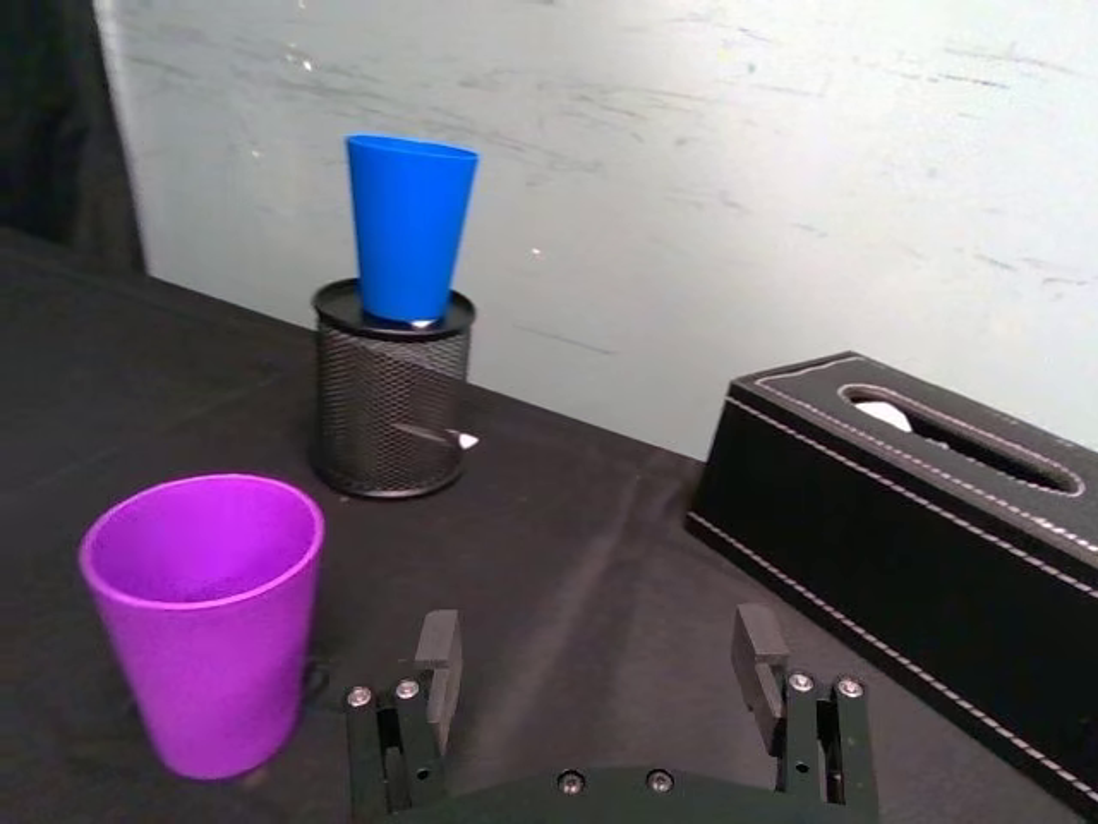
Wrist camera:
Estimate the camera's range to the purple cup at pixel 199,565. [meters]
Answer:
Roughly 0.233 meters from the viewpoint.
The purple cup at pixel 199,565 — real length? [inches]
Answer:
Roughly 3.7 inches.
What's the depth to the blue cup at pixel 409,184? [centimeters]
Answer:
30.3 centimeters.
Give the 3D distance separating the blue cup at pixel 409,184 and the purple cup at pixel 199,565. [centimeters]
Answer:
Just about 18.1 centimeters.
